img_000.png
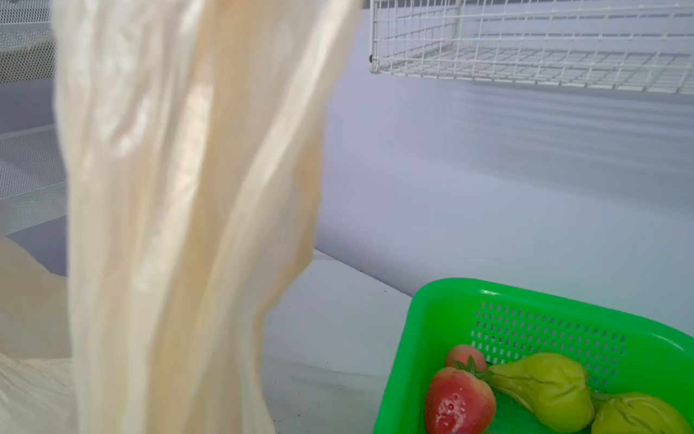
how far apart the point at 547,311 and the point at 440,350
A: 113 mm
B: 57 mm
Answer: A
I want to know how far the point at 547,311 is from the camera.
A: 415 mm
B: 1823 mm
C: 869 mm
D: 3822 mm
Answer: A
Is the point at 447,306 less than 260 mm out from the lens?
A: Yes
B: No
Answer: B
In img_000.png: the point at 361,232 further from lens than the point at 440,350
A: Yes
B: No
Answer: A
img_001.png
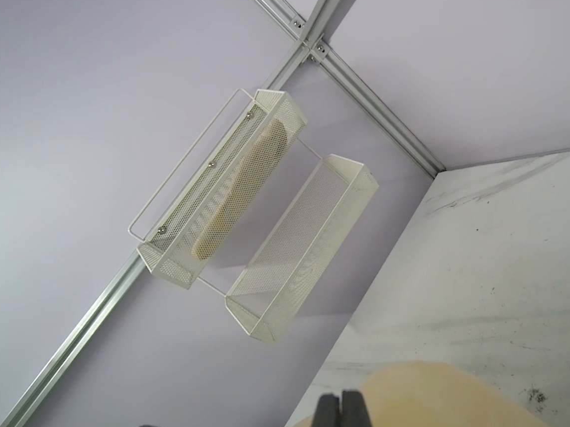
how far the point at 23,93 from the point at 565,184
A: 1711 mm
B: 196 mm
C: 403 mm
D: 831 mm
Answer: D
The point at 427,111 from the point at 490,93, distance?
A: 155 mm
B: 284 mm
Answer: A
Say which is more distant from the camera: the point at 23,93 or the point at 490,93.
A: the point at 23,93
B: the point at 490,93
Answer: A
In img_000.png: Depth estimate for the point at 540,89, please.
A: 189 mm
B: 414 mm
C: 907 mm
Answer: B
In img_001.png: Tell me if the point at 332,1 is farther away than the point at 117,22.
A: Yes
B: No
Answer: B
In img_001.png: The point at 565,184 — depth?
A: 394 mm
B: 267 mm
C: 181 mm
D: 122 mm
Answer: A
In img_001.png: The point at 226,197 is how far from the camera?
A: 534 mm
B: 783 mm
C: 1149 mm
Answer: A
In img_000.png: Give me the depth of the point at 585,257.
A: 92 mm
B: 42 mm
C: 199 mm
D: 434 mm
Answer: D
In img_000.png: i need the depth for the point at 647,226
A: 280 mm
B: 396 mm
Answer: B
